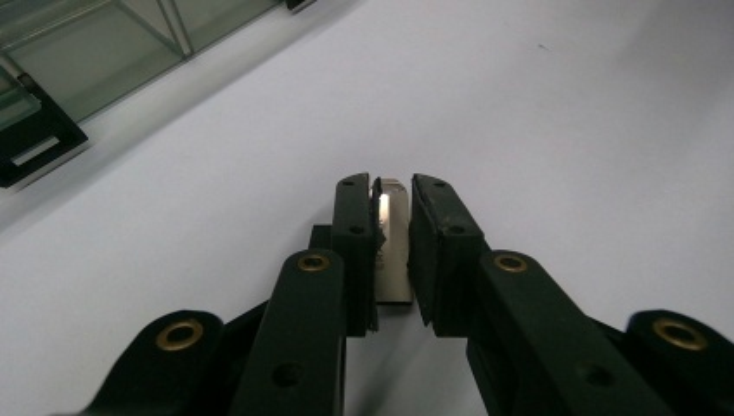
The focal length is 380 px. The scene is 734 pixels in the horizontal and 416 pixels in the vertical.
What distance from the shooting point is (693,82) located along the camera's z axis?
0.151 meters

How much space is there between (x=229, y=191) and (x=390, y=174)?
0.051 m

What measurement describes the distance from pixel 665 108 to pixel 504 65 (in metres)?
0.063

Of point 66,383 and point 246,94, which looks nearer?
point 66,383

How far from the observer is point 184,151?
0.407 ft

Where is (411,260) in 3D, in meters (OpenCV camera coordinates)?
(0.011, 0.013, 0.091)

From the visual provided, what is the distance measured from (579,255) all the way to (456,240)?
0.067 m

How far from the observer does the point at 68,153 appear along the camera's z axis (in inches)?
4.79

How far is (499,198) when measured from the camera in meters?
0.121

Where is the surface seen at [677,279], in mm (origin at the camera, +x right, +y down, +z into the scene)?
(92, 21, 110)

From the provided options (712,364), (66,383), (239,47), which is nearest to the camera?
(712,364)

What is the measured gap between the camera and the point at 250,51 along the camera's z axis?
0.484ft

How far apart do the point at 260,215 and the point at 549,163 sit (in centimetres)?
9.7

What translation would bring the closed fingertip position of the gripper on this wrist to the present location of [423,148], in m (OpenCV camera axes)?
(0.009, -0.022, 0.017)

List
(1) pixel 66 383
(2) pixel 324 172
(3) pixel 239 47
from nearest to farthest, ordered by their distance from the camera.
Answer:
(1) pixel 66 383 → (2) pixel 324 172 → (3) pixel 239 47

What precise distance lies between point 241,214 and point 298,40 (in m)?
0.080

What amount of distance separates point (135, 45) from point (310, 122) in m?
0.062

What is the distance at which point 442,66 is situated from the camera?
14.8 centimetres

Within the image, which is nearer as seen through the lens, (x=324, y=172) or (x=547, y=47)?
(x=324, y=172)

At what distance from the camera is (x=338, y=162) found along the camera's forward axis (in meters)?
0.125

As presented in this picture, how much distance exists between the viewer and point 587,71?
151 mm

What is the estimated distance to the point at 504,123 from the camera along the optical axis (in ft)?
0.445

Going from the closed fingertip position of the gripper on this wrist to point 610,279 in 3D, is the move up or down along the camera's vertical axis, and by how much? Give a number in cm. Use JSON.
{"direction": "down", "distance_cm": 1.9}

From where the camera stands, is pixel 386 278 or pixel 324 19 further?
pixel 324 19

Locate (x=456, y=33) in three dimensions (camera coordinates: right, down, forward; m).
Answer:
(0.037, -0.073, 0.158)

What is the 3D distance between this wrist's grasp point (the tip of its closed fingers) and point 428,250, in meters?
0.038

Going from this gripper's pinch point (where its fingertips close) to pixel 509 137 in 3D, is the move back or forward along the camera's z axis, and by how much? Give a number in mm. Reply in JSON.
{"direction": "forward", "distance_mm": 21}
